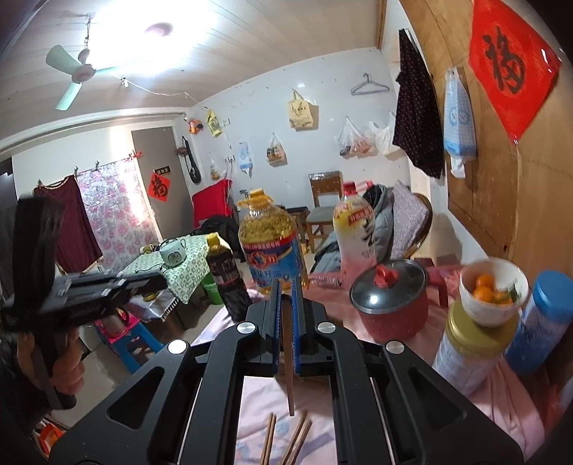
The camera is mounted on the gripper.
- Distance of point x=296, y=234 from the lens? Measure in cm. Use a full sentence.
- The distance from the camera to point x=296, y=234 is 61.0 centimeters.
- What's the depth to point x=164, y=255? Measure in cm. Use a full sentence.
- The scene depth at point x=164, y=255 is 159.1 centimeters.
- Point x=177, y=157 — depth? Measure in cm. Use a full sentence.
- Point x=177, y=157 is at a depth of 283.9 centimeters.
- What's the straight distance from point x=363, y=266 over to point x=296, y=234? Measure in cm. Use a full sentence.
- Measured point to point, point x=363, y=266 and point x=296, y=234 are 20.2 centimeters apart.
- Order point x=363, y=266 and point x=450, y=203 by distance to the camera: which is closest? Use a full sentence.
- Depth-wise, of point x=363, y=266 and point x=450, y=203, the nearer is point x=363, y=266.
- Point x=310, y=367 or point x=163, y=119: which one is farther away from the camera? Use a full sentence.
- Out of point x=310, y=367 and point x=163, y=119, the one further from the camera is point x=163, y=119.
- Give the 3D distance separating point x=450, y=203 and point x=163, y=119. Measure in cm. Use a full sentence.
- The straight-line distance between point x=450, y=203 and point x=163, y=119 is 336.9 centimeters.
